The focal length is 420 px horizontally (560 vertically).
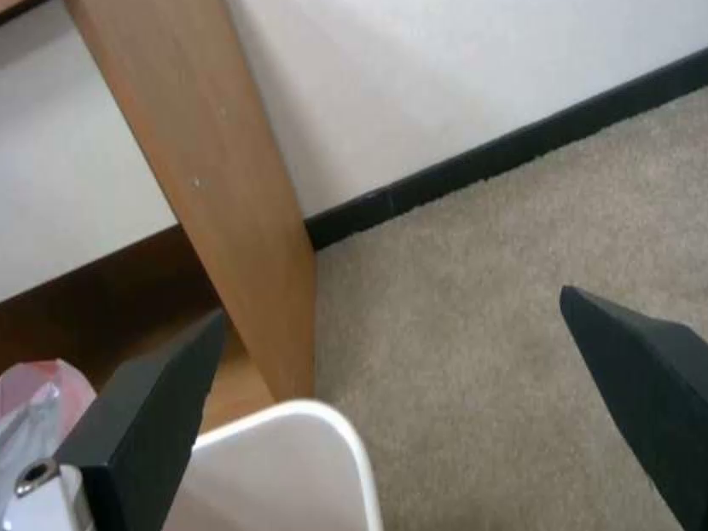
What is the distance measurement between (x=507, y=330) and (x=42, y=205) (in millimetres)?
517

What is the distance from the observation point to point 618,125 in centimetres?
70.2

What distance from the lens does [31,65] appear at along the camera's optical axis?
29.9 centimetres

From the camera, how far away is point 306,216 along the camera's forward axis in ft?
2.487

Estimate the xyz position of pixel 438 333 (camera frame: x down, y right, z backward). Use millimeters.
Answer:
(72, 119, -580)

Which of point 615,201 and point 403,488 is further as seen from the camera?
point 615,201

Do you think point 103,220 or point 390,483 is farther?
point 390,483

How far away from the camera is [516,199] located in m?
0.685

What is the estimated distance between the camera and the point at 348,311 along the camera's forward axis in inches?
26.12

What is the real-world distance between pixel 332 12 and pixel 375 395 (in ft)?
1.360

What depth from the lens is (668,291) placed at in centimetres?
49.8

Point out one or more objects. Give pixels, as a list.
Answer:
- bag (11,425)

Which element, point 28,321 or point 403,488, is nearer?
point 403,488

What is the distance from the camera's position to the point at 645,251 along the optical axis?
541 millimetres

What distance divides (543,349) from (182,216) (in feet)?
1.406

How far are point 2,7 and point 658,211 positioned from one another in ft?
2.380

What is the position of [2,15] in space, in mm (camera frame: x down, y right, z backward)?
(-126, -236, -280)

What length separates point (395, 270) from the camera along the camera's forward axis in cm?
68.5
